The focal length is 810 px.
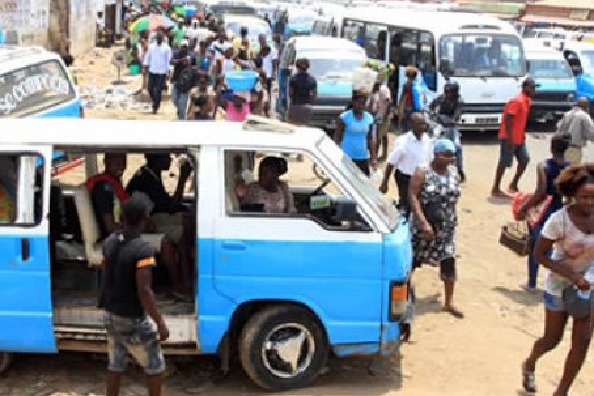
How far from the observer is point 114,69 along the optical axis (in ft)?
82.3

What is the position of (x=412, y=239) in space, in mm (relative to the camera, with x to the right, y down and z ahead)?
(996, 360, 7069)

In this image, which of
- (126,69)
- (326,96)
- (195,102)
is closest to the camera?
(195,102)

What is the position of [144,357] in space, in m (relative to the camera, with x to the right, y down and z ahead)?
(-0.93, 0.97, 4.92)

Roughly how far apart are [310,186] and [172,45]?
16.5m

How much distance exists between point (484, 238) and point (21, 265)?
6219 mm

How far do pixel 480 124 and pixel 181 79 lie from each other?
229 inches

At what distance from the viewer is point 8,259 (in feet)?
17.6

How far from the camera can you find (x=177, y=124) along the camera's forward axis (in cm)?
586

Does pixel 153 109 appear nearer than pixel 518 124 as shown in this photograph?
No

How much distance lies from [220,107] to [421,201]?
9493 mm

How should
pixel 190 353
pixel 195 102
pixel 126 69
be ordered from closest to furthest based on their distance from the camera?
pixel 190 353 → pixel 195 102 → pixel 126 69

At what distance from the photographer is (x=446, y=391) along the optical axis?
19.2ft

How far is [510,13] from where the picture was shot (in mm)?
50104

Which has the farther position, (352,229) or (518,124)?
(518,124)

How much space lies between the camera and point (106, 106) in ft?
58.9

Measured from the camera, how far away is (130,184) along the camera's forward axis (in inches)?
258

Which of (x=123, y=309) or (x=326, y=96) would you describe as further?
(x=326, y=96)

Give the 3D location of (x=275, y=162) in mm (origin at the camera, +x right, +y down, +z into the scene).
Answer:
(-164, -266, 6116)

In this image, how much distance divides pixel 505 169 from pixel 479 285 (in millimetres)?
4268

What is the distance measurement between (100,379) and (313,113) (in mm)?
9510

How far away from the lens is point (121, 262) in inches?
184

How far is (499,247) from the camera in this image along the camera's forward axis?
9.66 meters
